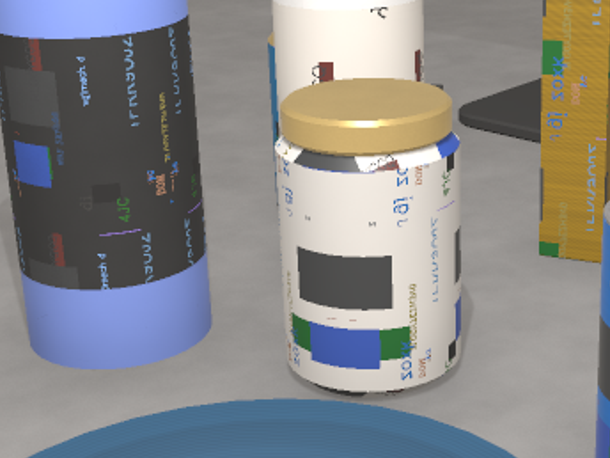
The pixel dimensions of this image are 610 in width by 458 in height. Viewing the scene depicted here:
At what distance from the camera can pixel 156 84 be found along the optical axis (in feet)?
1.89

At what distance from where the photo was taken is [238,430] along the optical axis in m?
0.52

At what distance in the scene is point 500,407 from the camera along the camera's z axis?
1.821ft

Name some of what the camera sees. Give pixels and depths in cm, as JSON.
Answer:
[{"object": "jar", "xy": [369, 235], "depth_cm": 53.6}]

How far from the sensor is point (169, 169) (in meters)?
0.59

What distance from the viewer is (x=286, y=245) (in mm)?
564

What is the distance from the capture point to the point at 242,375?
597mm

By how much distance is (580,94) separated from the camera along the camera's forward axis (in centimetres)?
66.8
